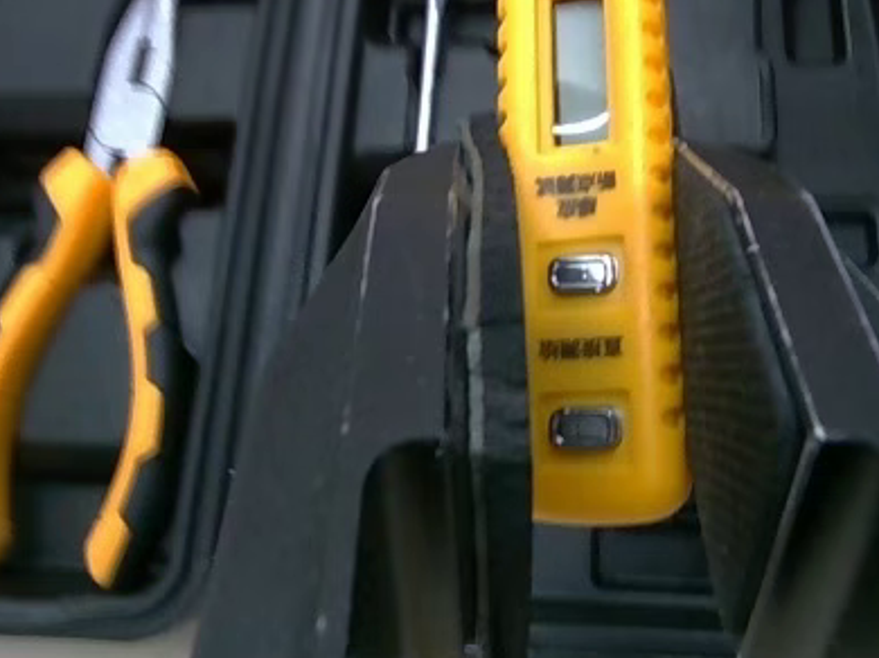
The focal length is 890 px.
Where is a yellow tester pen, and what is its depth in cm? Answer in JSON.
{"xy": [582, 7], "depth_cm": 9.6}
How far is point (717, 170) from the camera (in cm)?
8.0
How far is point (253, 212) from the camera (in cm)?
20.1
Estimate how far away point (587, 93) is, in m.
0.093
